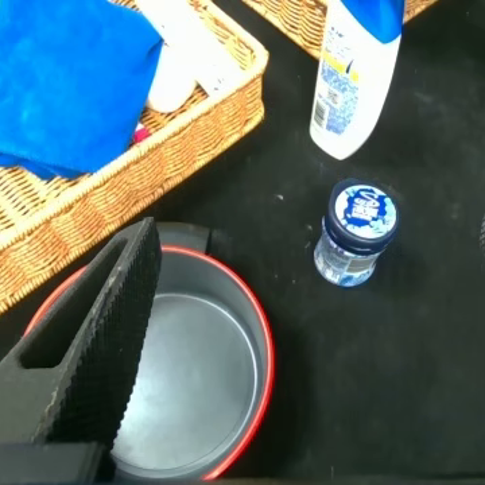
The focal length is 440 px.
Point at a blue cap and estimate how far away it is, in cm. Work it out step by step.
Position in the image: (361, 221)
Edges: (328, 208), (395, 228)
Apparent span = sqrt((395 - 328)**2 + (228 - 208)**2) = 70 px
True span ~ 4.5 cm
Distance = focal length * true span / apparent span = 440 * 4.5 / 70 = 28.3 cm
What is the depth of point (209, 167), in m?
0.38
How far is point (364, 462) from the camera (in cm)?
28.5
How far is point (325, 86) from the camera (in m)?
0.34
